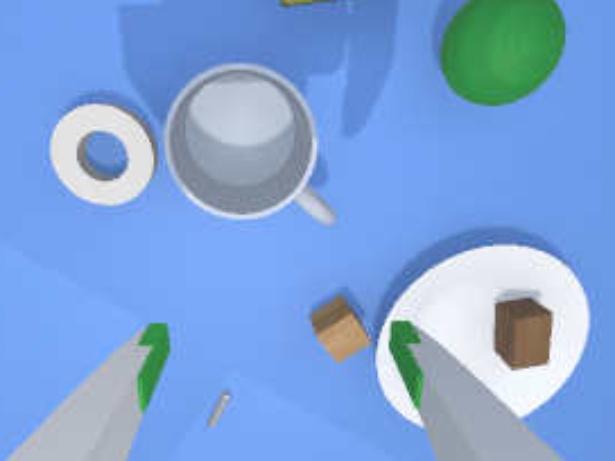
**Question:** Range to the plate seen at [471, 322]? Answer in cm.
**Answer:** 37.5 cm

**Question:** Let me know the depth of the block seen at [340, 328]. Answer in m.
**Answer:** 0.328 m

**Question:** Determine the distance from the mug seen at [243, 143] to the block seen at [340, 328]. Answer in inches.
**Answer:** 5.9 in

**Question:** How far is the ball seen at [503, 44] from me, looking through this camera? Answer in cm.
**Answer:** 25.1 cm

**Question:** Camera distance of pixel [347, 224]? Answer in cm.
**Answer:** 33.7 cm

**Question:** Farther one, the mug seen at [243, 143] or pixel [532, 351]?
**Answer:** pixel [532, 351]

